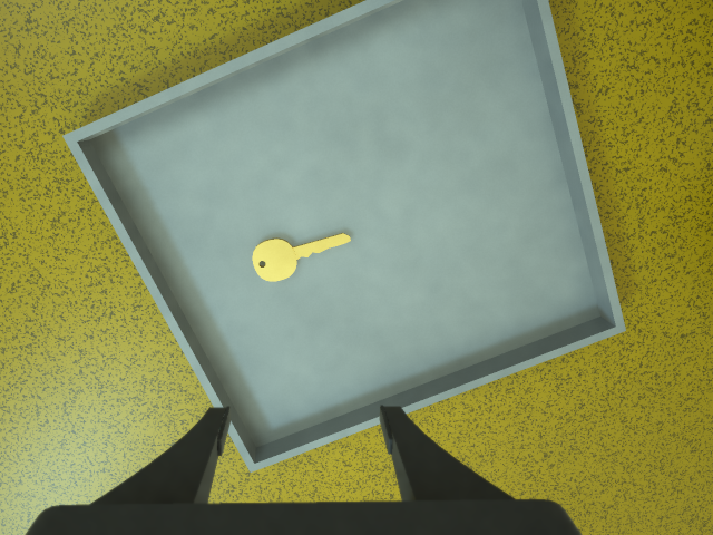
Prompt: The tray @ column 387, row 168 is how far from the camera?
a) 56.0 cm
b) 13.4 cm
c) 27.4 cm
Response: c

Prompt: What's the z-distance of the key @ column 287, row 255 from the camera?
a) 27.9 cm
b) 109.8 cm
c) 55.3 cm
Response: a

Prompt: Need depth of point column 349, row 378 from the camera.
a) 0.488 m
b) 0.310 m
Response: b

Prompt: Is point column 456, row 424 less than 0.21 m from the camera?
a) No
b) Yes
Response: a

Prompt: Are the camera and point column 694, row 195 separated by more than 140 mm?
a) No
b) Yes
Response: b

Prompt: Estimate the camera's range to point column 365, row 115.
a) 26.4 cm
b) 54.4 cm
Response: a

